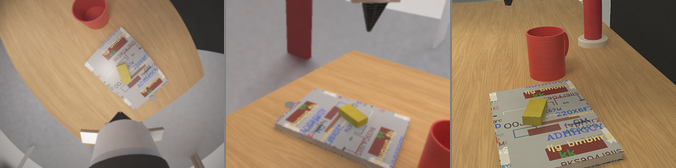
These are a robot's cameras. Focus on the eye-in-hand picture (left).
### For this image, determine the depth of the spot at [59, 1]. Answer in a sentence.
By my estimate, the spot at [59, 1] is 25.7cm from the camera.

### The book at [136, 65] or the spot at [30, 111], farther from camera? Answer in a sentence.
Seen from the camera, of the book at [136, 65] and the spot at [30, 111] the further one is the spot at [30, 111].

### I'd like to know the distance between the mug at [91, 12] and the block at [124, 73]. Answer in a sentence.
The Euclidean distance from the mug at [91, 12] to the block at [124, 73] measures 22.6cm.

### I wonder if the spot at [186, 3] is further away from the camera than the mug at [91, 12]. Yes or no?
Yes

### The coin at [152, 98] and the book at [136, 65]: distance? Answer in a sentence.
The actual distance between the coin at [152, 98] and the book at [136, 65] is close to 14.8cm.

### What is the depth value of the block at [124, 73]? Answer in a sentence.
In camera coordinates, the block at [124, 73] has a depth of 31.4cm.

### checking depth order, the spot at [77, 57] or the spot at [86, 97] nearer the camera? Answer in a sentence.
For the spot at [77, 57] versus the spot at [86, 97], closer to the camera is the spot at [77, 57].

